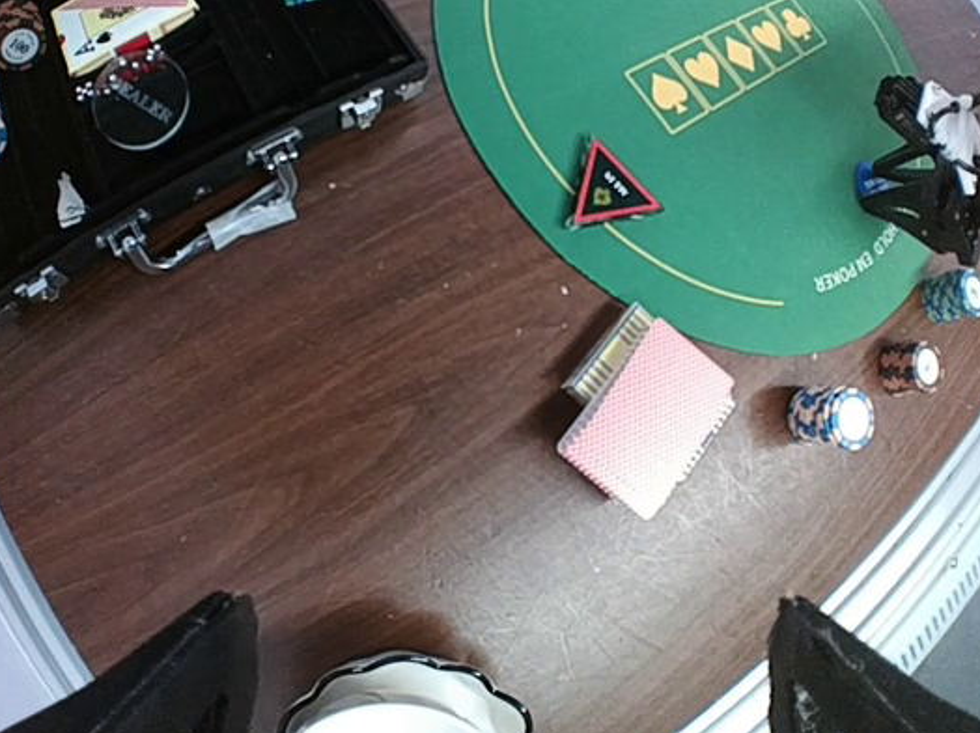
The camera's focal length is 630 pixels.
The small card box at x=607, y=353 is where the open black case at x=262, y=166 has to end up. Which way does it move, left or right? Right
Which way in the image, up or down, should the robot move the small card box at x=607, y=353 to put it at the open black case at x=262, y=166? Up
